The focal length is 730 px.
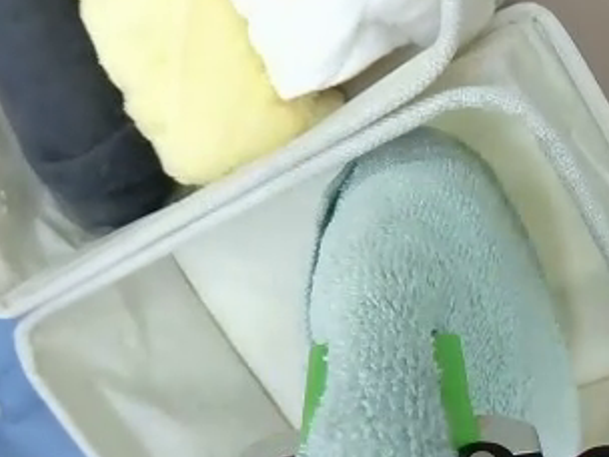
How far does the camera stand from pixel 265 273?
0.43 m

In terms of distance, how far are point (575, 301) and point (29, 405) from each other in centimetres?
37.0

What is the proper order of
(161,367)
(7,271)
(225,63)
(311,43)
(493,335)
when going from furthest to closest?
(161,367) → (7,271) → (225,63) → (311,43) → (493,335)

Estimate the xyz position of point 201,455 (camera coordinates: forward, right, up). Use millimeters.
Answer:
(417, -61, -136)

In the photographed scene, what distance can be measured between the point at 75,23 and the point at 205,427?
24.5 cm

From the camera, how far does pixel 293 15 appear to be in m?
0.28

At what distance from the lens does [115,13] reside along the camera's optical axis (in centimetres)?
30.9

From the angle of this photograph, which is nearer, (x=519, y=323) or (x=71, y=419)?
(x=519, y=323)

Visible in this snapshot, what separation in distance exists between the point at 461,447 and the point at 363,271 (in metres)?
0.06

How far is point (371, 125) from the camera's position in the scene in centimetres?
22.7

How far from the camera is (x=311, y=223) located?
40.7 centimetres

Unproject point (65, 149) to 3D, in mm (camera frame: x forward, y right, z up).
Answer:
(353, -121, 39)

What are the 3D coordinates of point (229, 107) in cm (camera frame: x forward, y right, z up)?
(30.8, -3.2, 5.2)

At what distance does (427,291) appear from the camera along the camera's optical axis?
0.16m

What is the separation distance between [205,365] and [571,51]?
0.28 meters

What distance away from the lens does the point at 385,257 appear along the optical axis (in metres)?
0.16

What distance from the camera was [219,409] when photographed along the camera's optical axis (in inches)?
17.29

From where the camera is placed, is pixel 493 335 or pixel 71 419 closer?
pixel 493 335

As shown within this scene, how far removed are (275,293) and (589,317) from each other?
0.18m

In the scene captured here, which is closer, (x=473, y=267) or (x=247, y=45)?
(x=473, y=267)

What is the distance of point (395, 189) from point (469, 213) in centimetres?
2.2

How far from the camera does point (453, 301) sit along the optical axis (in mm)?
159

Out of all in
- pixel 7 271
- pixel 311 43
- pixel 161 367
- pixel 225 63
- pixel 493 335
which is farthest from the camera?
pixel 161 367
